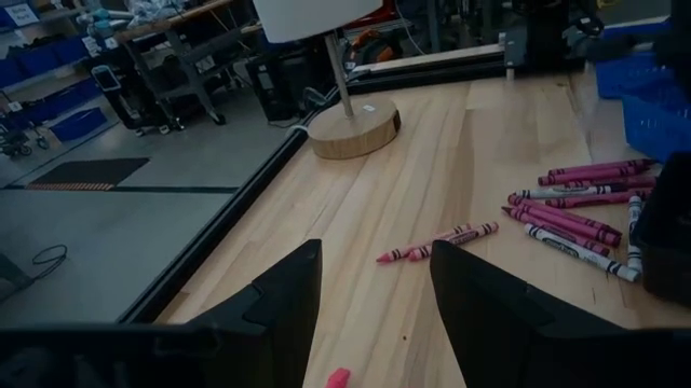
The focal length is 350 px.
> fingertips to the thin crayon seen at (615, 268), forward component along the approach axis only (cm)? Reply in plain English.
The gripper's remaining advance to be level with the thin crayon seen at (615, 268) is 11.9 centimetres.
> How far left or right should I steer the arm to line up with the thin crayon seen at (615, 268) (cm)? Reply in plain English.
With respect to the gripper tips, the lateral displacement of the thin crayon seen at (615, 268) is 18.1 centimetres right.
